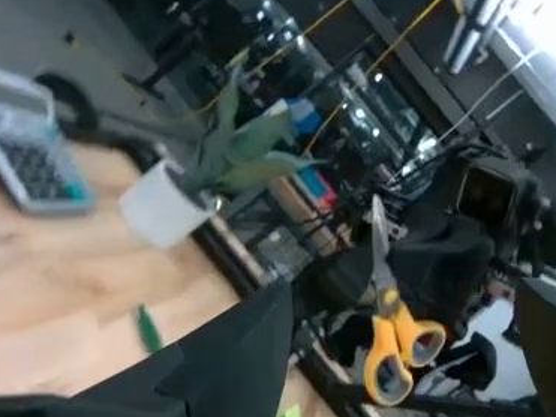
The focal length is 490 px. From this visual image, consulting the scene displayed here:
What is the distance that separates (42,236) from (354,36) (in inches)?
174.48

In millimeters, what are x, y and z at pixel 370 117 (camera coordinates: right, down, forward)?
(883, -856, 4521)

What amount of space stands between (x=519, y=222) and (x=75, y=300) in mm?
383

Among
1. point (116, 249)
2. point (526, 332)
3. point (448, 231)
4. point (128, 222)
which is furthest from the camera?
point (128, 222)

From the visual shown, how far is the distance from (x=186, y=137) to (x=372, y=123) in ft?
5.80

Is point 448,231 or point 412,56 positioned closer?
point 448,231

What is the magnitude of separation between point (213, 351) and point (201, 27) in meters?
5.08

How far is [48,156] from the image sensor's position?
0.56 metres

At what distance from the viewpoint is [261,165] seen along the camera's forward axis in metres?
0.62

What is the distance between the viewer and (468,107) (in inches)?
171.74

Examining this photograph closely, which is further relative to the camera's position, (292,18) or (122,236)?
(292,18)

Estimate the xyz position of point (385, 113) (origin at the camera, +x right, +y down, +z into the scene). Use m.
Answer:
(1.022, -0.898, 4.494)

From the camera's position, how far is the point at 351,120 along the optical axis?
4.57 meters

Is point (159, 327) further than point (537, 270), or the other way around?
point (159, 327)

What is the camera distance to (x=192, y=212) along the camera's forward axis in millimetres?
657

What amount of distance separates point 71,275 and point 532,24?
433.3cm

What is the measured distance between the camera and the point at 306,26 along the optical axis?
15.084 ft

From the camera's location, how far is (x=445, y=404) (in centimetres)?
71.8

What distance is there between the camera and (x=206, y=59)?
16.122ft

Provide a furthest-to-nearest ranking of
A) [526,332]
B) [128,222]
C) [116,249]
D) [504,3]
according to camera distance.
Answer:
[504,3], [128,222], [116,249], [526,332]

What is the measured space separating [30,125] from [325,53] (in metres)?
4.30

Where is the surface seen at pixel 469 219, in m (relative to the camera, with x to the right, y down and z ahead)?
(0.146, 0.008, 0.352)

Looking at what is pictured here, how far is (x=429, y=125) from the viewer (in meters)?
4.44
